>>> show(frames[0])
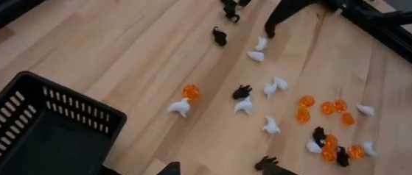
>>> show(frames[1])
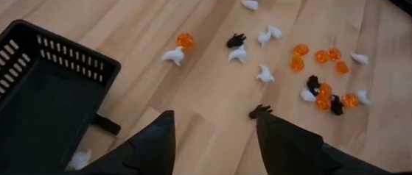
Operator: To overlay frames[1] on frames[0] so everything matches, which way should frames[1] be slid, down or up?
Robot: down
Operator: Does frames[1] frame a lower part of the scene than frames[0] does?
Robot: yes
